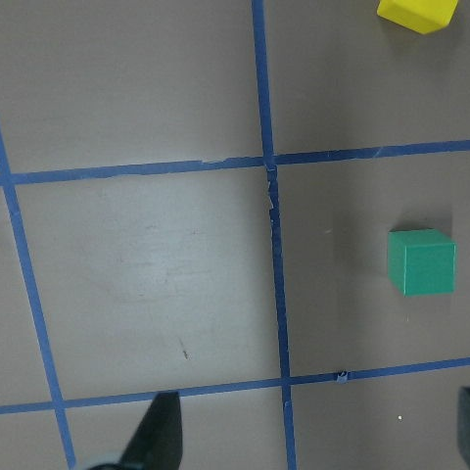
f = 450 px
Operator: To aim at the green block at (420,255), where should the TCP go, across and up or down?
Robot: right: 11.2 centimetres, then up: 1.3 centimetres
Operator: Still short of the green block at (420,255) after the jaws advance 20 centimetres straight ahead? (yes/no)
Robot: yes
